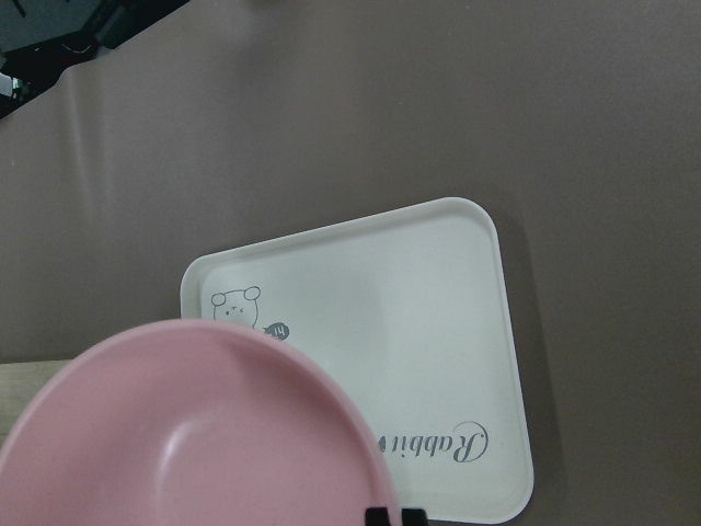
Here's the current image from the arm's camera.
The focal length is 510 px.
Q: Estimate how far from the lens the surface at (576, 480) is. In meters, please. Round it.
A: 0.32 meters
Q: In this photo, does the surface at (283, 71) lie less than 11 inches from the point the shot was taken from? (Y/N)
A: N
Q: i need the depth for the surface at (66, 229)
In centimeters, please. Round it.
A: 62 centimeters
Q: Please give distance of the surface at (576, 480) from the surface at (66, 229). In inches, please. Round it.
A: 24 inches
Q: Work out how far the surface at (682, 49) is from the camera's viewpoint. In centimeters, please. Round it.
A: 31 centimeters
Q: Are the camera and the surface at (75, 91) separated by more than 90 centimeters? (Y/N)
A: N
